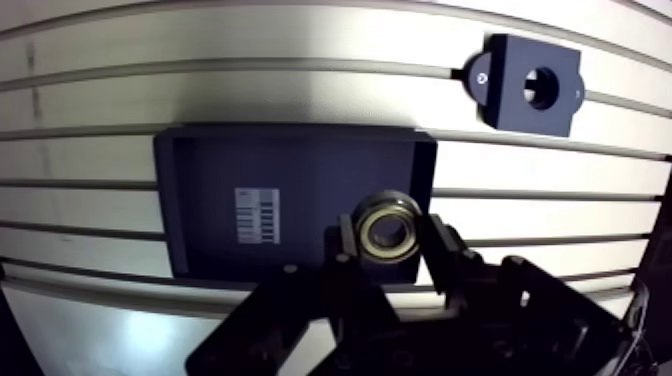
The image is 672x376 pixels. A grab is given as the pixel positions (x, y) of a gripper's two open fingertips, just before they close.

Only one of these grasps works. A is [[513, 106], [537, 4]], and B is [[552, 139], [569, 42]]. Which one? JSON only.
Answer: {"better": "B", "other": "finger_hits_object"}

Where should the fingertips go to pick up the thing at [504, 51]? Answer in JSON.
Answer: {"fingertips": [[511, 136], [524, 29]]}

